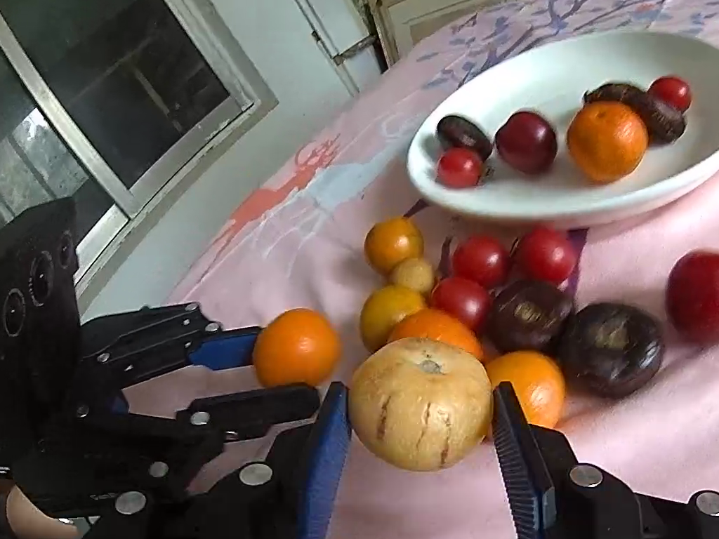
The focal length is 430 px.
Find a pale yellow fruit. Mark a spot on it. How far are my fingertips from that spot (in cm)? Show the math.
Where the fingertips would meet: at (426, 404), depth ≈ 12.9 cm
Pale yellow fruit: at (420, 403), depth ≈ 10.7 cm
Forward = object depth - fingertip depth = 10.7 - 12.9 = -2.2 cm
Right of the fingertips ≈ -0.2 cm
Down from the fingertips ≈ -0.6 cm
Total distance = sqrt(forward^2 + right^2 + down^2) = sqrt((-2.2)^2 + (-0.2)^2 + (-0.6)^2) = 2.3 cm
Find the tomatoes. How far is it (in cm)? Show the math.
Location: (480, 261)
Opposite edges: (455, 249), (506, 269)
Apparent size = sqrt((506 - 455)^2 + (269 - 249)^2) = 55 px
Physical size ≈ 2.9 cm
Depth = focal length * physical size / apparent size = 430 * 2.9 / 55 = 22.7 cm
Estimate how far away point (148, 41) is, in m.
1.026
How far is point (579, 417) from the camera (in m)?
0.158
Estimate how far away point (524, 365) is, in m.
0.156
